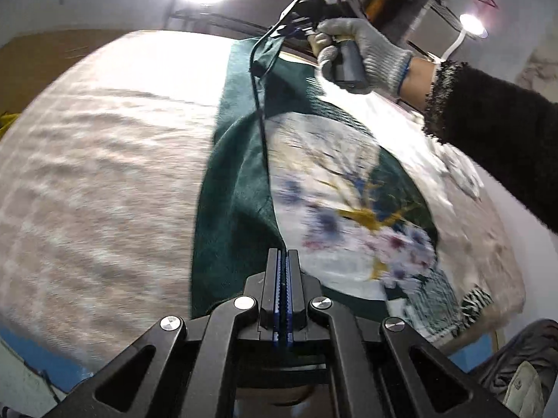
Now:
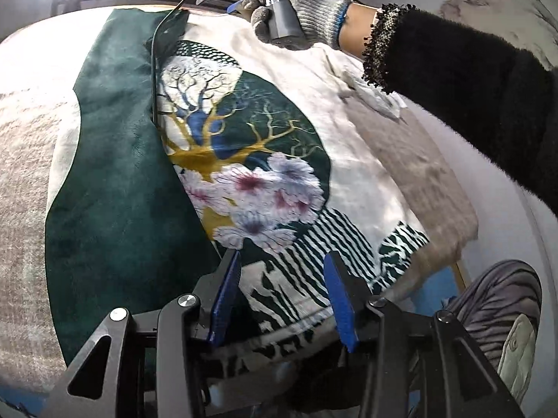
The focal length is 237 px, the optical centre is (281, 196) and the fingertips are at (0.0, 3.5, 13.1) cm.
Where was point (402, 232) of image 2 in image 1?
[476, 292]
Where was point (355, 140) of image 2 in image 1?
[452, 217]
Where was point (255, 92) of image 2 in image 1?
[391, 168]
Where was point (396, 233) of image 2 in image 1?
[472, 293]
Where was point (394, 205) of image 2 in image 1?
[473, 271]
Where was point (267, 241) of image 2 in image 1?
[405, 285]
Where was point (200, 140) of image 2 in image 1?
[364, 202]
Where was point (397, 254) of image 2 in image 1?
[472, 307]
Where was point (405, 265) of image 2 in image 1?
[476, 316]
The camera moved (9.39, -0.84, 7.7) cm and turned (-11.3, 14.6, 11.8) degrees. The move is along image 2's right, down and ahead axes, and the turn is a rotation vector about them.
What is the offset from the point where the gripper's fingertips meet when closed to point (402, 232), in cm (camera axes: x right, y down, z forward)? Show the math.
Same point in image 1: (476, 292)
Lens distortion: too large to triangulate
Depth ≈ 23.2 cm
Right of the camera ≈ 13.2 cm
Down from the camera ≈ 3.9 cm
From the fingertips = (right, down, depth) − fingertips = (13.2, 3.9, 23.2) − (0.0, 3.5, 13.1) = (13.2, 0.4, 10.1) cm
Would the fingertips close on that exact spot? no
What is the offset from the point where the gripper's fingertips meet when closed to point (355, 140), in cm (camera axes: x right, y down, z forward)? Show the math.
Same point in image 1: (452, 217)
Lens distortion: too large to triangulate
Depth ≈ 31.6 cm
Right of the camera ≈ 10.5 cm
Down from the camera ≈ -8.0 cm
From the fingertips = (right, down, depth) − fingertips = (10.5, -8.0, 31.6) − (0.0, 3.5, 13.1) = (10.5, -11.5, 18.5) cm
Would the fingertips close on that exact spot? no
